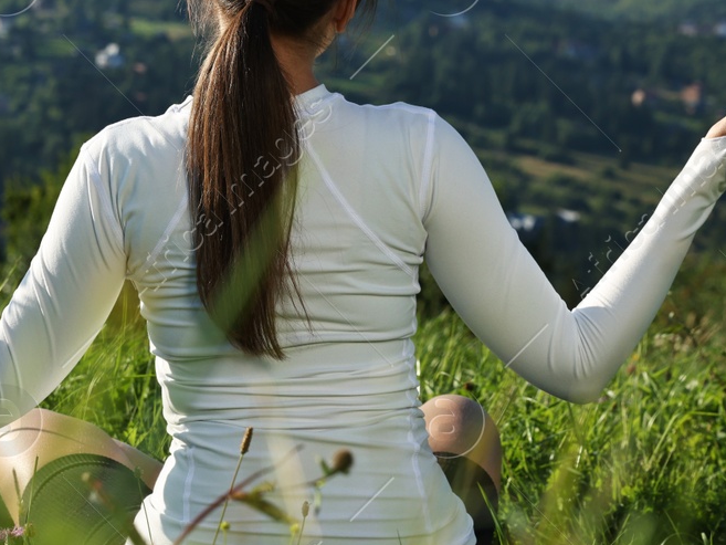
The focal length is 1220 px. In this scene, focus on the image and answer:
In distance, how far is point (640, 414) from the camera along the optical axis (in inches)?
135

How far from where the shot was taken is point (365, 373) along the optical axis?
6.33ft

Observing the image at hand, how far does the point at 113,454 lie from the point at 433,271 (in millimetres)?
745

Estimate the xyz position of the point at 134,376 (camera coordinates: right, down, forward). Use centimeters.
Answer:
(-64, 29, 340)

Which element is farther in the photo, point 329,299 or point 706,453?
point 706,453

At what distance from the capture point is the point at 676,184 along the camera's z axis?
2124 millimetres

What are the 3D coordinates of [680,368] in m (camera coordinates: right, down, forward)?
(0.98, 0.30, 3.99)

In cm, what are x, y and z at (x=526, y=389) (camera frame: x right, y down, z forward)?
(45, 32, 349)

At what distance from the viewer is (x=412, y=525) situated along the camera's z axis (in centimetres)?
190

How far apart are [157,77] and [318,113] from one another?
5650cm

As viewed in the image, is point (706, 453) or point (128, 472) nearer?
point (128, 472)

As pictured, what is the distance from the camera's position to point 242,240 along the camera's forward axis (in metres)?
1.85

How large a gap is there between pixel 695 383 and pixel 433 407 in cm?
148

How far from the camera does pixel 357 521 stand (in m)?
1.88

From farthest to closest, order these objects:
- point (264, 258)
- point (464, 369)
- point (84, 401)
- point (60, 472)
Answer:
point (464, 369), point (84, 401), point (60, 472), point (264, 258)

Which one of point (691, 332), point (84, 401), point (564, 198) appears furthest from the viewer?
point (564, 198)

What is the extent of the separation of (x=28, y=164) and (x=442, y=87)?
1109 inches

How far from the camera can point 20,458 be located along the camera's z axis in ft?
7.46

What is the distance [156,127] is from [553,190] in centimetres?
6976

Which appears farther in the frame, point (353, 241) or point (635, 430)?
point (635, 430)

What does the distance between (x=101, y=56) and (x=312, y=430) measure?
212 feet

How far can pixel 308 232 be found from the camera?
74.6 inches

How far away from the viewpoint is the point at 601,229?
56.9 m
